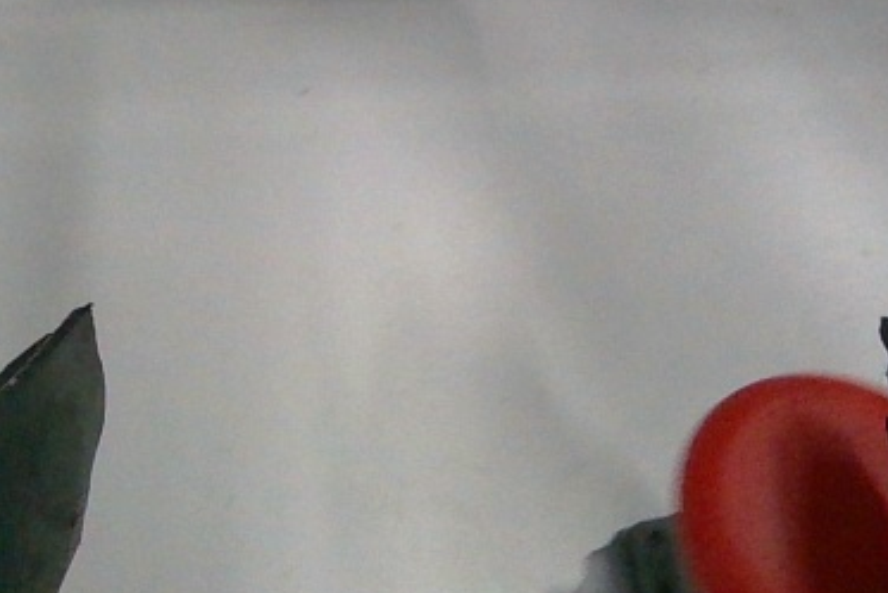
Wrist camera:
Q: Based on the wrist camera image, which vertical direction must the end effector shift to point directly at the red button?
Down, as the camera sees it.
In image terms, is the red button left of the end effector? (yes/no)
no
